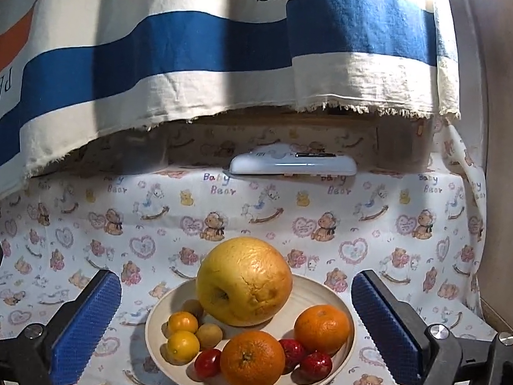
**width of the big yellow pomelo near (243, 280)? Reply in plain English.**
Side to side, the width of the big yellow pomelo near (243, 280) is about 0.087m.

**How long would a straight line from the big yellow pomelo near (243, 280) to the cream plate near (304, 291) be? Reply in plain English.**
The distance from the big yellow pomelo near (243, 280) to the cream plate near (304, 291) is 0.107m.

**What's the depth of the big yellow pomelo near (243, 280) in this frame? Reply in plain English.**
The estimated depth of the big yellow pomelo near (243, 280) from the camera is 0.225m.

